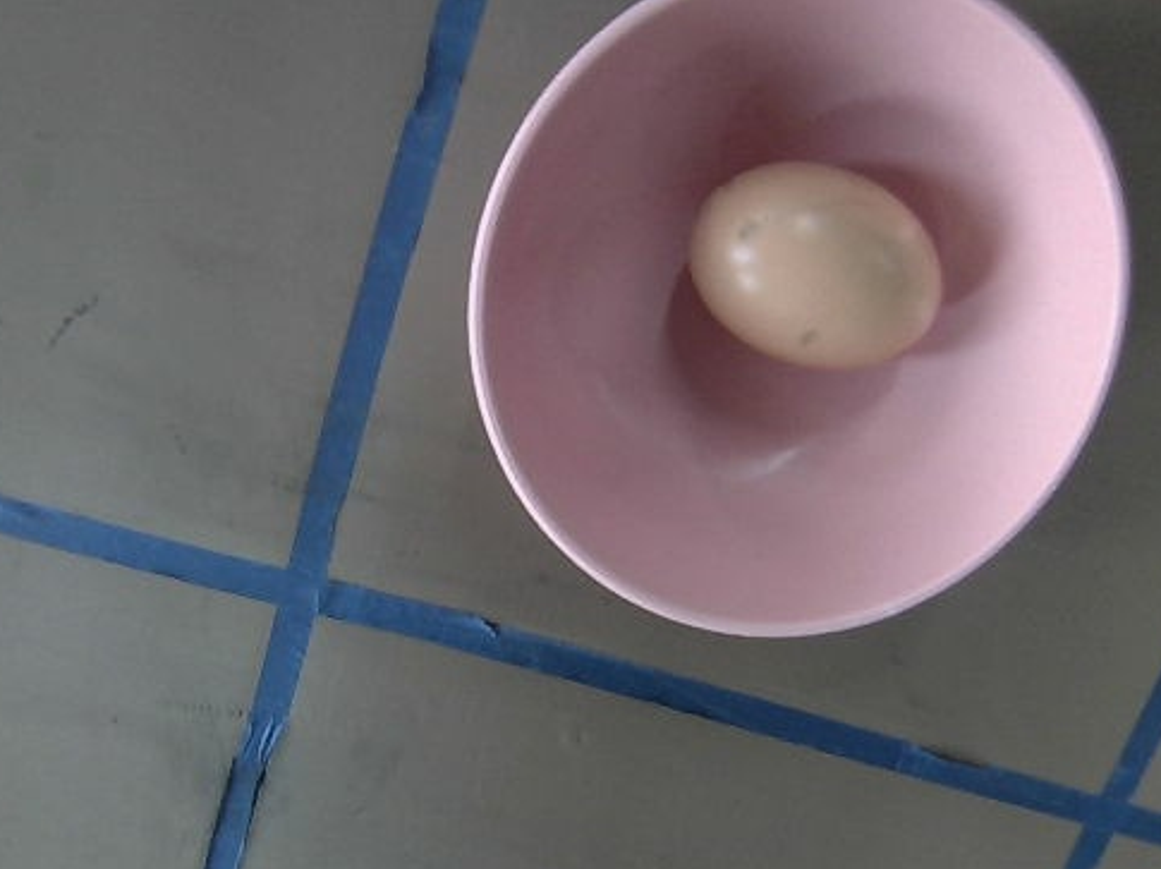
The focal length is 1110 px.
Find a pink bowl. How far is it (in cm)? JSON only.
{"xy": [743, 491], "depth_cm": 27.2}
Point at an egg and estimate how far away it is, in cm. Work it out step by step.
Pixel: (817, 269)
Edges: (690, 265), (939, 265)
Size in the image = 939 − 690 = 249 px
Actual size ≈ 5.4 cm
Depth = focal length × actual size / size in the image = 1110 × 5.4 / 249 = 24.1 cm
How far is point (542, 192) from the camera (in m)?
0.227
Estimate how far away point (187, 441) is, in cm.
27.9
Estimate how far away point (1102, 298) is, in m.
0.228
